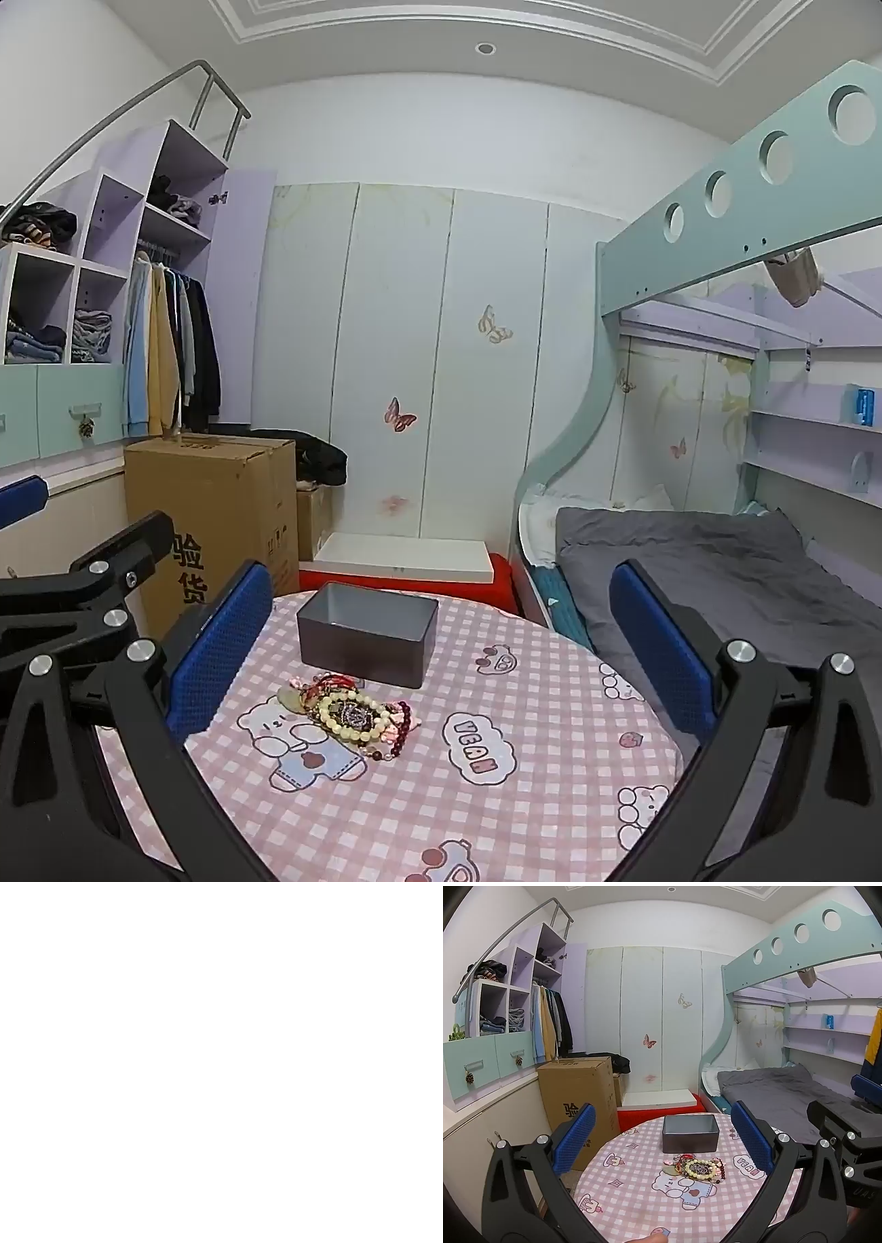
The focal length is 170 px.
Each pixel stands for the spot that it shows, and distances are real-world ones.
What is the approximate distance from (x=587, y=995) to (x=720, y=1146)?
5.208 feet

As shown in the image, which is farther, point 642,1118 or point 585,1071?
point 642,1118

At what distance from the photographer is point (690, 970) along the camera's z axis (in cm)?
150.5

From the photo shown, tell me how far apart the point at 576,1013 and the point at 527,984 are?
0.581 meters

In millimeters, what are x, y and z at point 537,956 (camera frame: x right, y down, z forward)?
(-1017, -792, 901)

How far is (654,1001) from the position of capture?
4.996 feet

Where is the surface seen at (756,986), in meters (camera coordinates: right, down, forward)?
(0.765, -0.569, 1.171)

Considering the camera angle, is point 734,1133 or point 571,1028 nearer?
point 734,1133

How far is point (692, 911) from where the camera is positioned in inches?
55.46

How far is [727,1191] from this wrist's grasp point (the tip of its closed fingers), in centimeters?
29.3

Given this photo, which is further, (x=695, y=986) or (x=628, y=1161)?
(x=695, y=986)

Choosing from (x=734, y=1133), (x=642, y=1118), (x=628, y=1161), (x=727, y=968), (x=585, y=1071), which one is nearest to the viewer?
(x=628, y=1161)

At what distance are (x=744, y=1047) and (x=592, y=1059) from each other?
1479 mm

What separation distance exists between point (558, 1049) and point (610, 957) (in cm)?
98.1

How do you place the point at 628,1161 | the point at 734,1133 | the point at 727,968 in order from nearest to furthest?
the point at 628,1161
the point at 734,1133
the point at 727,968

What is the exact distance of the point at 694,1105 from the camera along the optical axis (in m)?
1.369

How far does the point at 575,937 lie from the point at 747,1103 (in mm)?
2209

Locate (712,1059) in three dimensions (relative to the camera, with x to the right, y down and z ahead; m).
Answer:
(0.482, 0.043, 1.637)

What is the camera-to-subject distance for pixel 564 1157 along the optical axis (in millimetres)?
61

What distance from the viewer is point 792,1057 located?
5.389 feet

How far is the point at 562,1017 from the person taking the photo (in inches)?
48.62

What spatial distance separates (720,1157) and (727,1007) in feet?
4.913

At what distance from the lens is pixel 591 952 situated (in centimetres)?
137.1

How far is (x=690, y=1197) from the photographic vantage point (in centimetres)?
24.0

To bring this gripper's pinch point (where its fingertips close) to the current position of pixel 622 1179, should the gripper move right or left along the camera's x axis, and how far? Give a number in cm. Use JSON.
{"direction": "left", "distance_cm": 9.0}

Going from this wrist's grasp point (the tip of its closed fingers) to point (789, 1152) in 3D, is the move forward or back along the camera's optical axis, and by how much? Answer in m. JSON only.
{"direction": "back", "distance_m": 0.080}

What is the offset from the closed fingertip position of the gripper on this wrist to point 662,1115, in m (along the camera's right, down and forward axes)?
(-0.010, 0.461, 1.193)
